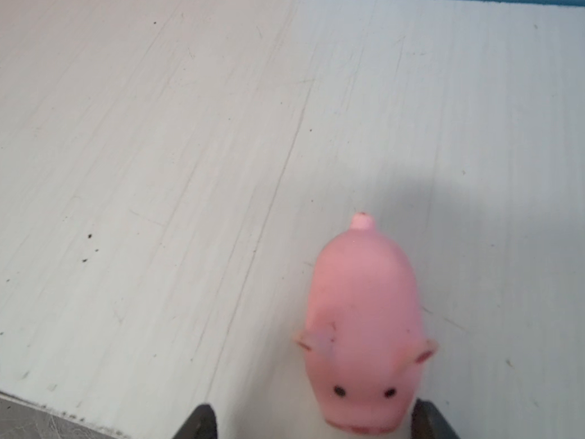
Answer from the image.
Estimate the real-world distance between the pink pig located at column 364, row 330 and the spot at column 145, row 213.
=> 95 millimetres
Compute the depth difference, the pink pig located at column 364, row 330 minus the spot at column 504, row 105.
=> -55 millimetres
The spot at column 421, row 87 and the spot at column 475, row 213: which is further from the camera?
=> The spot at column 421, row 87
